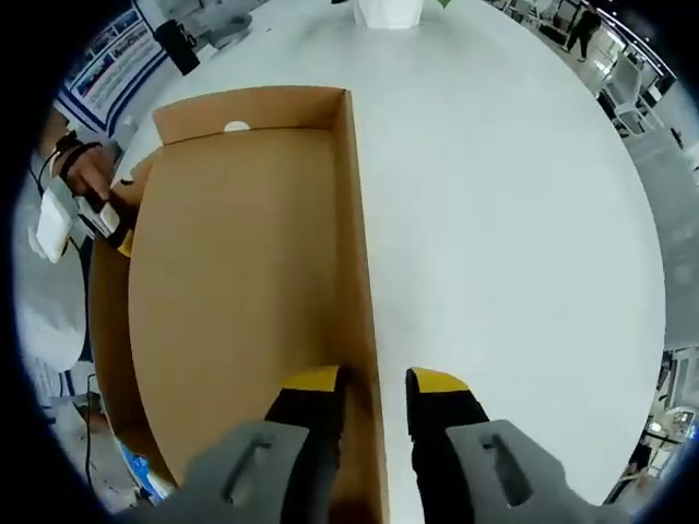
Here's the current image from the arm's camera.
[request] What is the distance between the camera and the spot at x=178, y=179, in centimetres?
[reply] 12.6 centimetres
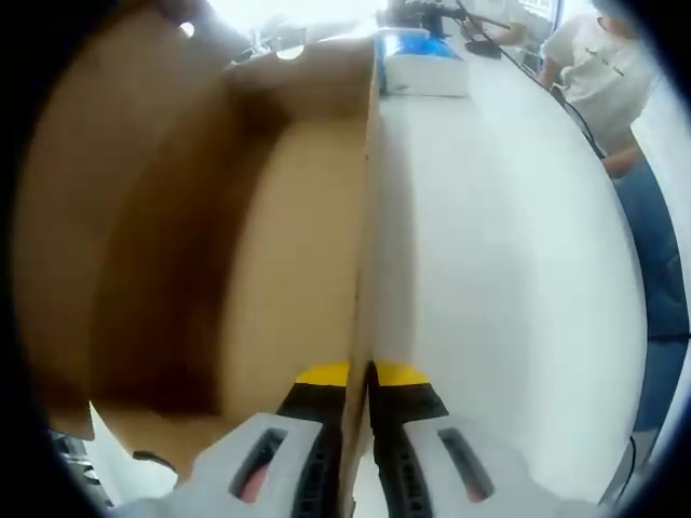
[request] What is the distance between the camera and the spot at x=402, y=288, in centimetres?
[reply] 13.9 centimetres
